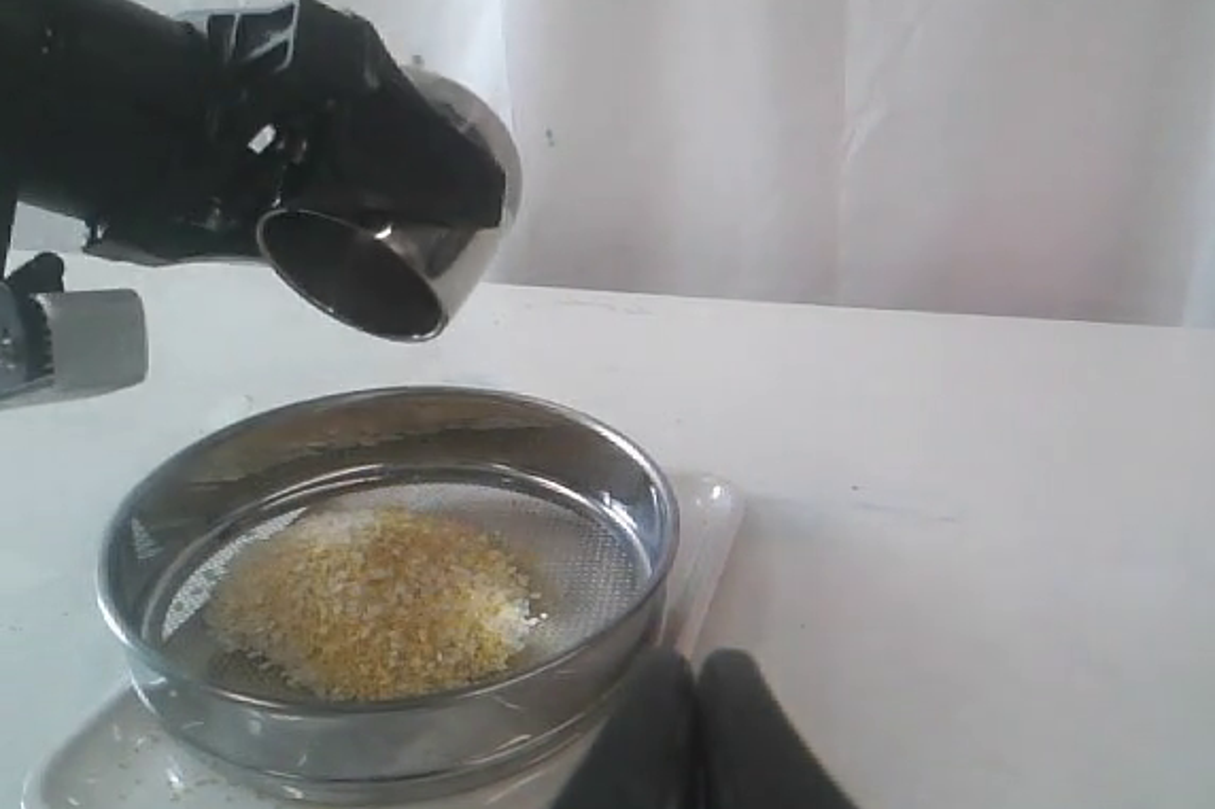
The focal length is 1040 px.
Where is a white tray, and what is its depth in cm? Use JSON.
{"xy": [120, 795], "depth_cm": 33.7}
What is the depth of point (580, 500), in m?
0.458
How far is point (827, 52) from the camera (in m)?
0.688
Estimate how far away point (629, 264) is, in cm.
78.5
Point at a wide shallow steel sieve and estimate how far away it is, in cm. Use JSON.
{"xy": [568, 495], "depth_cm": 46.2}
